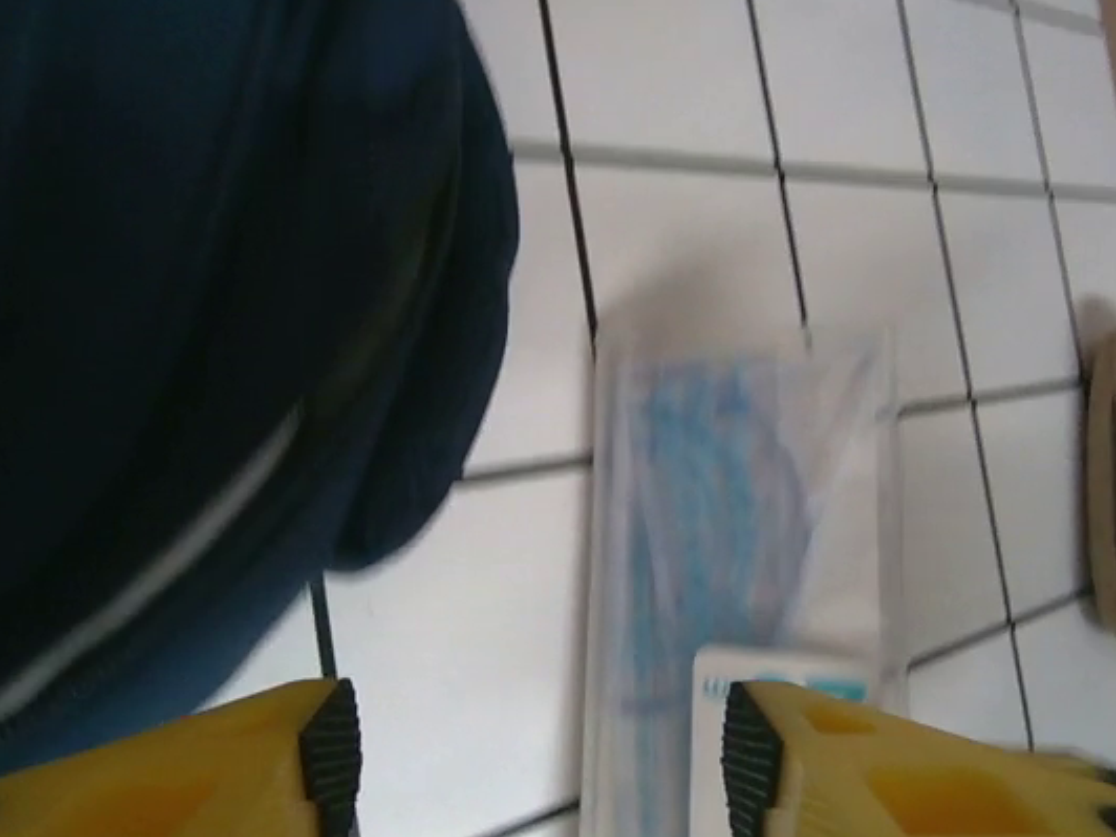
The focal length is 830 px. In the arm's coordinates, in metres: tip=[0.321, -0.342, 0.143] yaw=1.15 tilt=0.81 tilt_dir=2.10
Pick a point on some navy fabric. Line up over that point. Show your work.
Navy fabric: at (166, 139)
Spot straight below the gripper: (255, 632)
Offset right in the picture ~ -0.038 m
Offset up in the picture ~ 0.085 m
Picture right, in the arm's axes = (cos(yaw), sin(yaw)) = (cos(1.15), sin(1.15)) = (0.408, 0.913)
Picture up, in the arm's axes = (-sin(yaw), cos(yaw)) = (-0.913, 0.408)
Move = offset right * picture right + offset up * picture up = -0.038 * (0.408, 0.913) + 0.085 * (-0.913, 0.408) = (-0.093, 0.000) m
New position = tip + move = (0.321, -0.342) + (-0.093, 0.000) = (0.228, -0.342) m
Distance to move = sqrt((-0.093)**2 + 0.000**2) = 0.093 m
Already lined up (within 0.02 m)? 0.093 >= 0.02, so no
